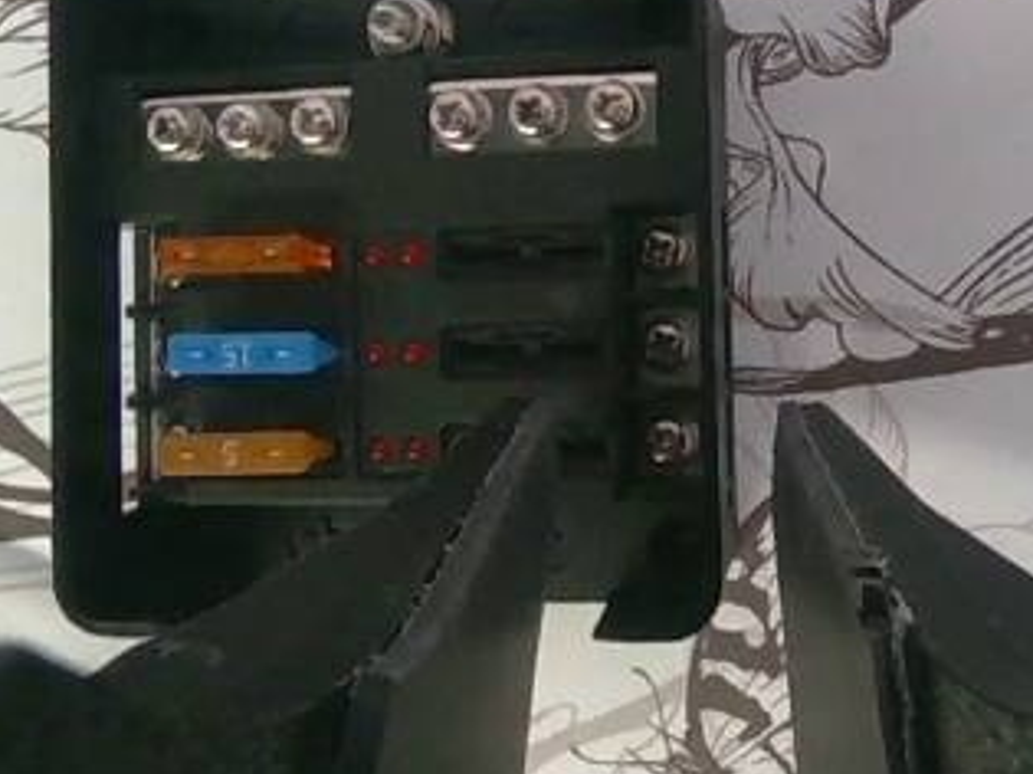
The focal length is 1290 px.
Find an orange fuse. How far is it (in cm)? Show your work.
Location: (237, 250)
Endpoints: (158, 259), (335, 254)
Size in pixels = √((335 − 158)² + (259 − 254)²) = 177 px
Actual size ≈ 2.2 cm
Depth = focal length × actual size ÷ size in pixels = 1290 × 2.2 ÷ 177 = 16.0 cm
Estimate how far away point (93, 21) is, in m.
0.17
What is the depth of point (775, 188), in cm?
18.7
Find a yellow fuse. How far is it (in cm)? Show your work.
Location: (260, 454)
Endpoints: (159, 454), (332, 454)
Size in pixels = 332 − 159 = 173 px
Actual size ≈ 2.1 cm
Depth = focal length × actual size ÷ size in pixels = 1290 × 2.1 ÷ 173 = 15.7 cm
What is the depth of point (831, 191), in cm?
18.6
